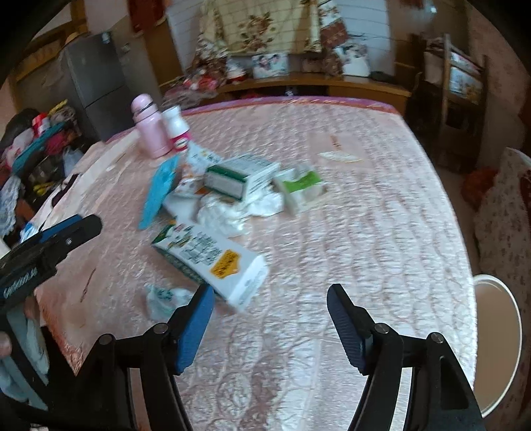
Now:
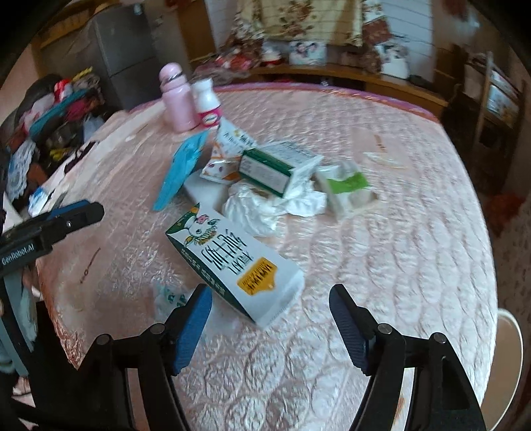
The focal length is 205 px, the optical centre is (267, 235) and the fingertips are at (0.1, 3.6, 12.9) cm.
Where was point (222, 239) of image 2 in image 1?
[197, 241]
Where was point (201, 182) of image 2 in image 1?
[176, 199]
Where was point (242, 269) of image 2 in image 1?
[214, 260]
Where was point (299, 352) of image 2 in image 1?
[272, 328]
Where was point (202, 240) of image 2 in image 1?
[181, 244]
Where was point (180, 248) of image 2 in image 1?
[164, 253]
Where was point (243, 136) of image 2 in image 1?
[210, 155]
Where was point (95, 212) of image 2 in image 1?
[93, 225]
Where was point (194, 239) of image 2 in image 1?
[174, 244]
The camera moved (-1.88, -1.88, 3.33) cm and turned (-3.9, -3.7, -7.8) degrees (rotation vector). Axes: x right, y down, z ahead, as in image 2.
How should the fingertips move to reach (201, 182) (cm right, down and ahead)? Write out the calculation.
Match in image 1: (176, 199)
Lens distortion: small
Without the rotation = (176, 199) rotated by (3.9, 3.7, 7.8) degrees = (197, 174)
Shift in y = 174 - 182 = -8 px, too small to triangulate
Estimated depth: about 21.3 cm
Right of the camera: about -7.3 cm
Down from the camera: about -5.8 cm
From the fingertips = (right, down, depth) - fingertips = (-7.3, -5.8, 21.3) - (0.1, 3.6, 12.9) = (-7.4, -9.4, 8.4) cm
Between the fingers? no
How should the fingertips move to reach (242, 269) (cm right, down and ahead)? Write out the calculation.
Match in image 1: (214, 260)
Lens distortion: small
Without the rotation = (214, 260) rotated by (3.9, 3.7, 7.8) degrees = (226, 239)
Shift in y = 239 - 269 = -30 px
Pixels from centre = 239 - 235 = 4 px
Depth = (focal length * move down - pixels from centre * move ahead) / shift = (205 * (-1.88) - 4 * 3.33) / (-30) = (-385.4 - 13.32) / (-30) = -398.72 / (-30) = 13.3 cm
Right of the camera = (x - centre x) * depth / focal length = (242 - 267) * 13.3 / 205 = -1.6 cm
Down from the camera = (y - centre y) * depth / focal length = (269 - 235) * 13.3 / 205 = 2.2 cm
From the fingertips = (right, down, depth) - fingertips = (-1.6, 2.2, 13.3) - (0.1, 3.6, 12.9) = (-1.7, -1.4, 0.4) cm
Between the fingers? maybe
